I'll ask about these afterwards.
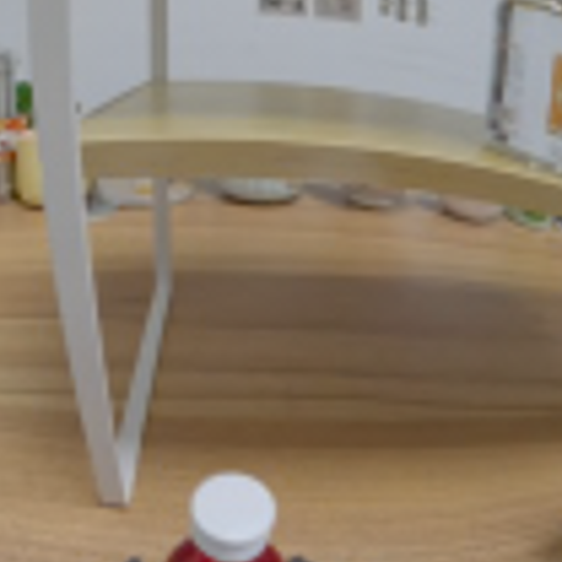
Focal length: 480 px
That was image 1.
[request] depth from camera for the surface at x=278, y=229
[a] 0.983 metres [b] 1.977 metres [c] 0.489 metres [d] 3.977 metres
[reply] c
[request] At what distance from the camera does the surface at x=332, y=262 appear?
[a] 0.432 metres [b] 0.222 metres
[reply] a
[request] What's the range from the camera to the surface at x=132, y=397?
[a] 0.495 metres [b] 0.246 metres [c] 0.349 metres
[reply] b
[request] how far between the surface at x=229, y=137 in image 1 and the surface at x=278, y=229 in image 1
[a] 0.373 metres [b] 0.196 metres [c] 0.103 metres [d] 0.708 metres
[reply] a
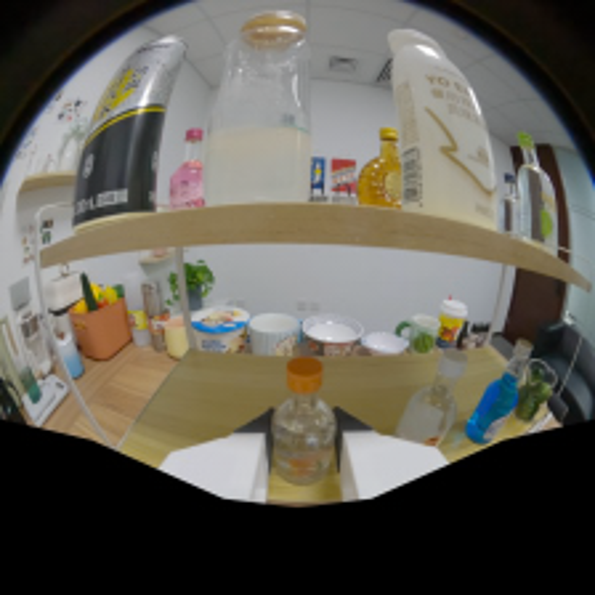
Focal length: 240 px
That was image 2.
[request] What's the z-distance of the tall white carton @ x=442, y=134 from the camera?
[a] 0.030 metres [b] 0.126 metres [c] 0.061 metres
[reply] c
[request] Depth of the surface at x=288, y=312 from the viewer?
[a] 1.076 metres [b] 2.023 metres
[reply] b
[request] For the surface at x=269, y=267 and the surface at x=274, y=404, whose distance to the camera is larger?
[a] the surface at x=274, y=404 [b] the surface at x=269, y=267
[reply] b
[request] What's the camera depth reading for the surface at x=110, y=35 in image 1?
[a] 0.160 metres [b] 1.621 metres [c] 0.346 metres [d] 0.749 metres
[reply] b
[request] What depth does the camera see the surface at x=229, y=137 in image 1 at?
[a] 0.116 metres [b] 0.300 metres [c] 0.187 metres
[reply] a
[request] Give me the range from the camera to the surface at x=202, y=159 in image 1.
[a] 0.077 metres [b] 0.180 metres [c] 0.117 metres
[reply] c
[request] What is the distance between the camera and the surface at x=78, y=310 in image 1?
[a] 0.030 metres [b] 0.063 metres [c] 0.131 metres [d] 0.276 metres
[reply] c
